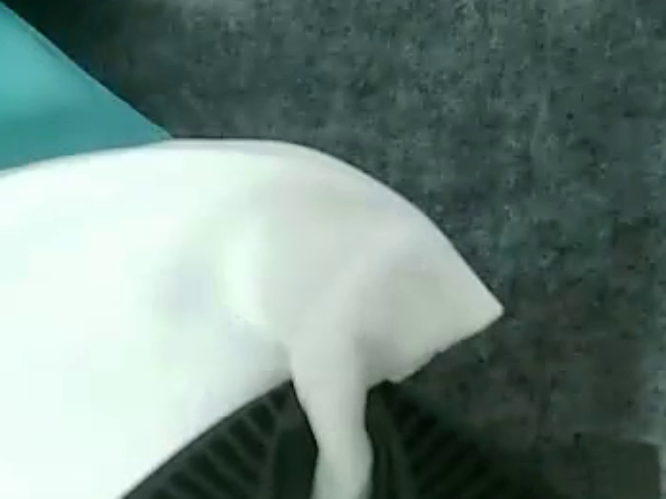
(1) From the camera, how far is the white shirt at (73, 365)?
Solution: 162 mm
(2) Estimate, in the real 3D scene, the distance from the spot at (31, 476) to the white shirt at (73, 365).
Solution: 24 mm
(3) What's the camera's distance to the spot at (340, 62)?
Solution: 177 mm
(4) How far does the camera sit from the spot at (31, 476)?
Solution: 168 mm
(5) How far into the scene is the spot at (549, 371), counting from the camera?
Solution: 177 mm
